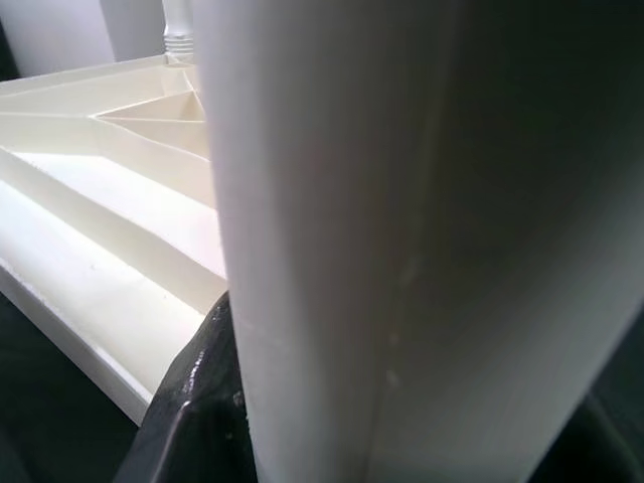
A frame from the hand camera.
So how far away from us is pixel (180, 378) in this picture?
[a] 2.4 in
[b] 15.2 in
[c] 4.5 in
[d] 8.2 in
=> [a]
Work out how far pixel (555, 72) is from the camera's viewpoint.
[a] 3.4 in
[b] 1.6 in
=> [b]
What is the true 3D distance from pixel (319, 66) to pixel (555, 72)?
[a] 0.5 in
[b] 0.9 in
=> [b]
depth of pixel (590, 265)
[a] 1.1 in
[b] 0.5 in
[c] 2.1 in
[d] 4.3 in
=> [c]
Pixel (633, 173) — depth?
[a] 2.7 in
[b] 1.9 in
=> [b]
